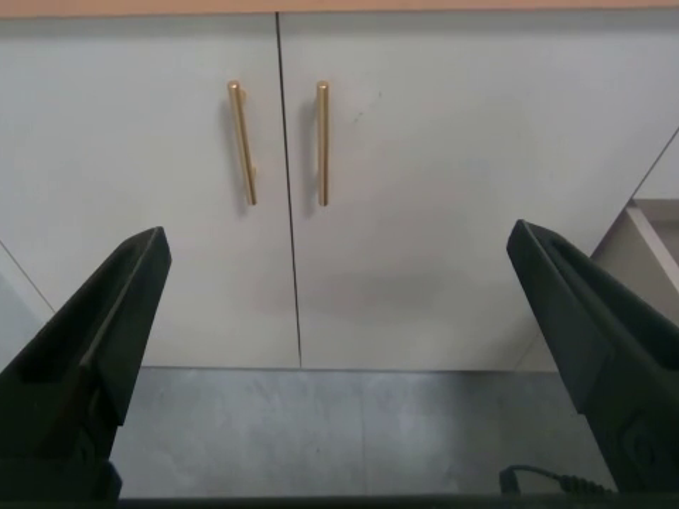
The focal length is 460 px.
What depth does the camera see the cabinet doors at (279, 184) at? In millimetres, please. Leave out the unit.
529
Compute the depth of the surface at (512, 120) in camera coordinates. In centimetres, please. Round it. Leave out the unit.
48
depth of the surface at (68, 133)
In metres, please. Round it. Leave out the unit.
0.46
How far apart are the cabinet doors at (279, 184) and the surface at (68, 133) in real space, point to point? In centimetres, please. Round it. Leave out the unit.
23
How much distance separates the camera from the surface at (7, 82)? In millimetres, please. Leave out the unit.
416
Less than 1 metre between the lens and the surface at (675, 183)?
yes
